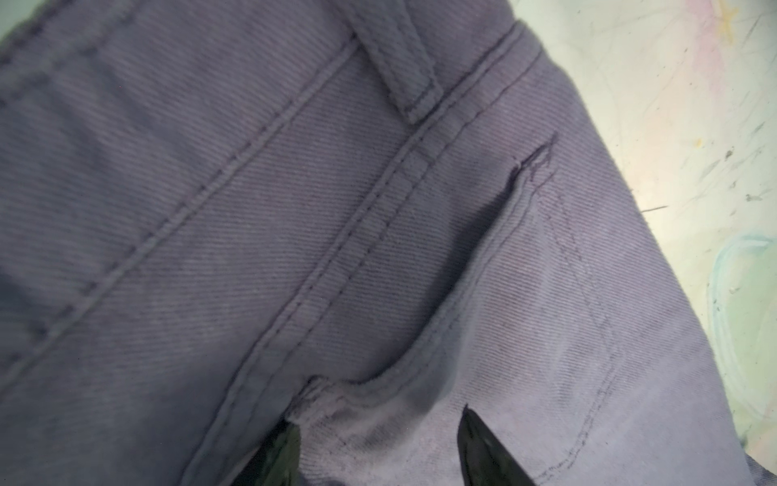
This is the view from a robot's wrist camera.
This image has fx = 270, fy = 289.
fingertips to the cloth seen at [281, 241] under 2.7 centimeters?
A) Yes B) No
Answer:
B) No
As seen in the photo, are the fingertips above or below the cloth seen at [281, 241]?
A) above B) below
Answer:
B) below
